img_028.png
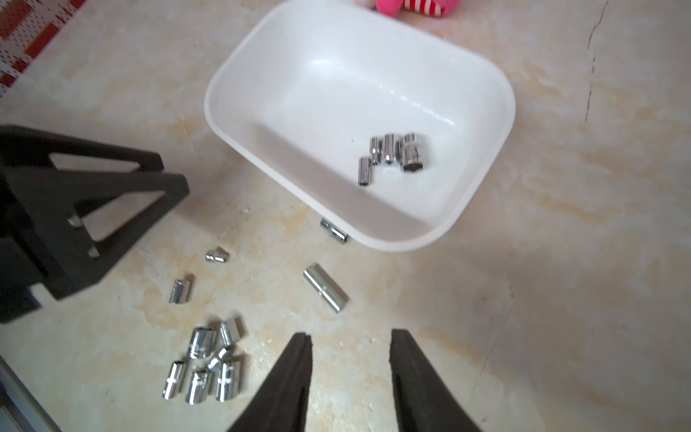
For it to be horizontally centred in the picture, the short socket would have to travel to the right.
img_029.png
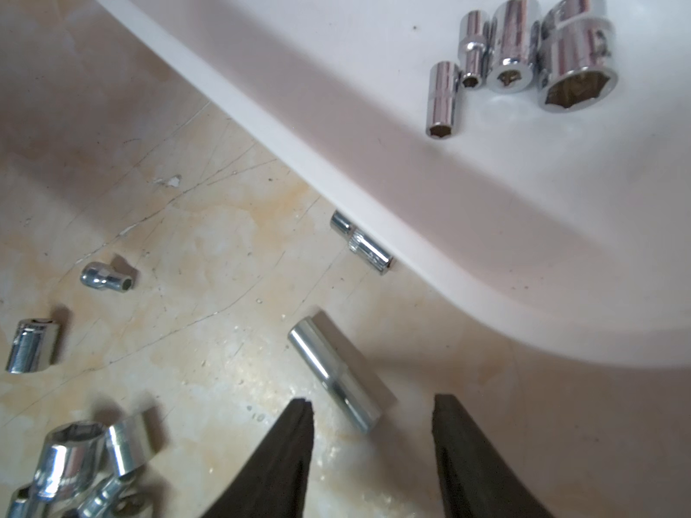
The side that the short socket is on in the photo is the right.
